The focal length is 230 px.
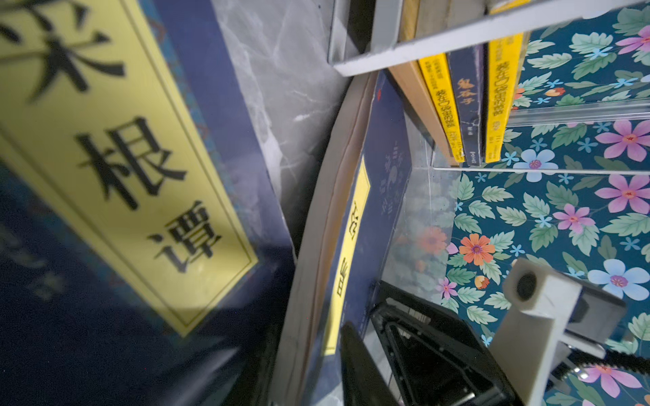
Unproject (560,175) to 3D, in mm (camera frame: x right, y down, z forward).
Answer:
(657, -75, 599)

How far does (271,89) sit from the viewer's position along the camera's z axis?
9.4 cm

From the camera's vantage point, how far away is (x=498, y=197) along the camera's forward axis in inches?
26.42

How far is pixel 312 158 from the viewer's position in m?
0.120

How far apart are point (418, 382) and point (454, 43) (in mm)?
197

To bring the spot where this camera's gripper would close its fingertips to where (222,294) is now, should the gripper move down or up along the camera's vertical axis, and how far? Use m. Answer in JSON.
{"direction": "up", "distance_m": 0.025}

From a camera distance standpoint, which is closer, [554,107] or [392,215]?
[392,215]

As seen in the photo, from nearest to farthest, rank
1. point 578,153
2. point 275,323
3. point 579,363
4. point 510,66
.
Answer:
point 275,323 < point 510,66 < point 579,363 < point 578,153

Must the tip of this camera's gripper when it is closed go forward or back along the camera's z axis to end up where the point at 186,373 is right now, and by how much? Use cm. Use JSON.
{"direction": "back", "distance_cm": 2.7}

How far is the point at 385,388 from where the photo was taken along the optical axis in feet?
0.199

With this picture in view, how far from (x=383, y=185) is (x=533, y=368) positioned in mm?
146

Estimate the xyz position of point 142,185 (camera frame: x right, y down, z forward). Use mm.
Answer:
(-37, -4, 49)

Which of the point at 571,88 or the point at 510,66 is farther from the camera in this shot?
the point at 571,88

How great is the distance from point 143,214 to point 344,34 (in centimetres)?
12.8

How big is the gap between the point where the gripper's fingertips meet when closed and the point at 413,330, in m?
0.107

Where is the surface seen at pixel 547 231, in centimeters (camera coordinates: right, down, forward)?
(62.8, 6.3, 60.2)

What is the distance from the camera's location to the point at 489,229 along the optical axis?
0.675m

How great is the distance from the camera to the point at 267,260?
82mm

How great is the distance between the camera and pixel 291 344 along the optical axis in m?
0.084

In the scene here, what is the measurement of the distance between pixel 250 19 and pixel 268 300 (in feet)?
0.321

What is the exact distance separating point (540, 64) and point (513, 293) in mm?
566

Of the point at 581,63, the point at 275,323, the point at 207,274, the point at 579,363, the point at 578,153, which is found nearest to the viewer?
the point at 207,274

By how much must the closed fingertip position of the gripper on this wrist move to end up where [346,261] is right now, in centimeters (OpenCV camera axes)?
(1.9, -2.4, 2.3)

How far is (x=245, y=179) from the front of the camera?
2.62 inches

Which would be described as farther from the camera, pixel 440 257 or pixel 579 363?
pixel 440 257

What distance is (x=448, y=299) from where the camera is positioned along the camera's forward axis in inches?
28.23

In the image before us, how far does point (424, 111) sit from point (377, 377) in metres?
0.161
